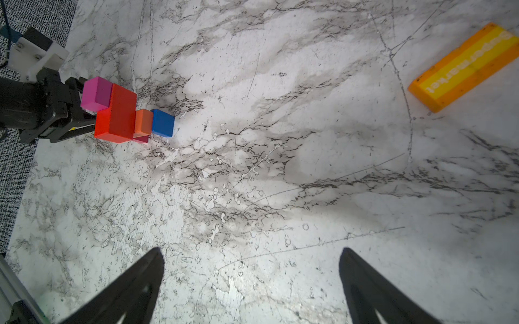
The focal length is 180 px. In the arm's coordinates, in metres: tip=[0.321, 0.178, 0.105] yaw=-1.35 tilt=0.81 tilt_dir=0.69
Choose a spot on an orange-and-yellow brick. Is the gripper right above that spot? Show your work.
Orange-and-yellow brick: at (463, 67)
Spot straight below the gripper: (290, 232)
Error right in the picture ≈ 0.136 m
Error up in the picture ≈ 0.115 m
Picture right, in the arm's axes = (cos(yaw), sin(yaw)) = (cos(-1.35), sin(-1.35)) = (0.219, -0.976)
Picture up, in the arm's axes = (-sin(yaw), cos(yaw)) = (0.976, 0.219)
Move = error right * picture right + error up * picture up = 0.136 * (0.219, -0.976) + 0.115 * (0.976, 0.219) = (0.142, -0.108) m
Goal = tip + move = (0.321, 0.178) + (0.142, -0.108) = (0.463, 0.070) m
Length of the move = sqrt(0.142^2 + (-0.108)^2) = 0.178 m
Lined up (within 0.02 m)? 0.178 >= 0.02, so no
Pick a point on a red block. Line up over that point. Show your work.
Red block: at (120, 112)
Spot straight below the gripper: (290, 232)
Error right in the picture ≈ -0.185 m
Error up in the picture ≈ 0.126 m
Picture right, in the arm's axes = (cos(yaw), sin(yaw)) = (cos(-1.35), sin(-1.35)) = (0.219, -0.976)
Picture up, in the arm's axes = (-sin(yaw), cos(yaw)) = (0.976, 0.219)
Move = error right * picture right + error up * picture up = -0.185 * (0.219, -0.976) + 0.126 * (0.976, 0.219) = (0.082, 0.208) m
Goal = tip + move = (0.321, 0.178) + (0.082, 0.208) = (0.403, 0.386) m
Length of the move = sqrt(0.082^2 + 0.208^2) = 0.224 m
Already lined up (within 0.02 m)? 0.224 >= 0.02, so no
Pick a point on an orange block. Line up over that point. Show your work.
Orange block: at (143, 121)
Spot straight below the gripper: (290, 232)
Error right in the picture ≈ -0.172 m
Error up in the picture ≈ 0.120 m
Picture right, in the arm's axes = (cos(yaw), sin(yaw)) = (cos(-1.35), sin(-1.35)) = (0.219, -0.976)
Picture up, in the arm's axes = (-sin(yaw), cos(yaw)) = (0.976, 0.219)
Move = error right * picture right + error up * picture up = -0.172 * (0.219, -0.976) + 0.120 * (0.976, 0.219) = (0.079, 0.194) m
Goal = tip + move = (0.321, 0.178) + (0.079, 0.194) = (0.400, 0.372) m
Length of the move = sqrt(0.079^2 + 0.194^2) = 0.209 m
Already lined up (within 0.02 m)? 0.209 >= 0.02, so no
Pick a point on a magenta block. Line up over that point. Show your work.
Magenta block: at (95, 94)
Spot straight below the gripper: (290, 232)
Error right in the picture ≈ -0.188 m
Error up in the picture ≈ 0.135 m
Picture right, in the arm's axes = (cos(yaw), sin(yaw)) = (cos(-1.35), sin(-1.35)) = (0.219, -0.976)
Picture up, in the arm's axes = (-sin(yaw), cos(yaw)) = (0.976, 0.219)
Move = error right * picture right + error up * picture up = -0.188 * (0.219, -0.976) + 0.135 * (0.976, 0.219) = (0.091, 0.213) m
Goal = tip + move = (0.321, 0.178) + (0.091, 0.213) = (0.412, 0.391) m
Length of the move = sqrt(0.091^2 + 0.213^2) = 0.232 m
Already lined up (within 0.02 m)? 0.232 >= 0.02, so no
